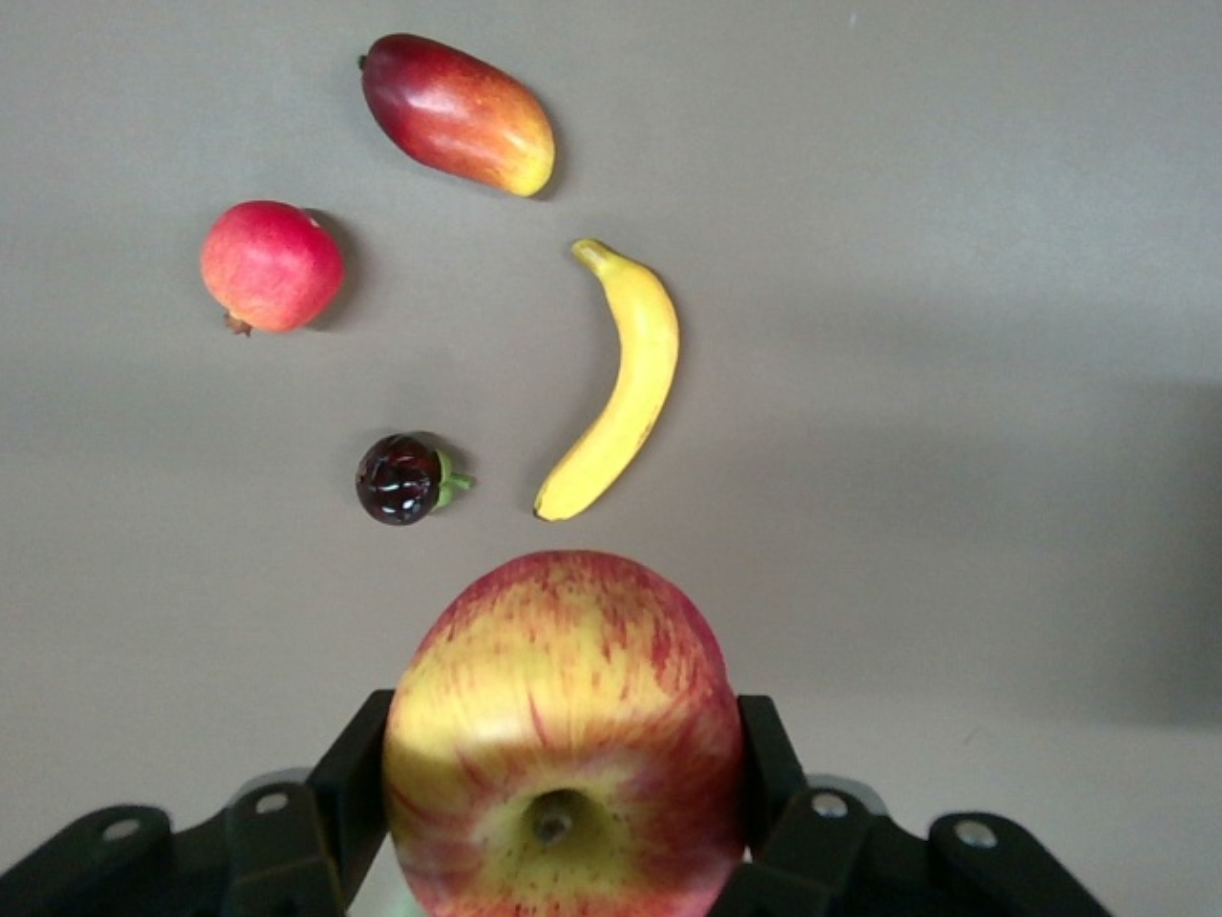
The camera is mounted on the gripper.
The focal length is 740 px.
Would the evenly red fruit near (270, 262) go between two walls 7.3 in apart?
yes
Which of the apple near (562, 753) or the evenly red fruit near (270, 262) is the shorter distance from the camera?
the apple
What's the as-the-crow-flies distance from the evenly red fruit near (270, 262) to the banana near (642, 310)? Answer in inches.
8.8 in
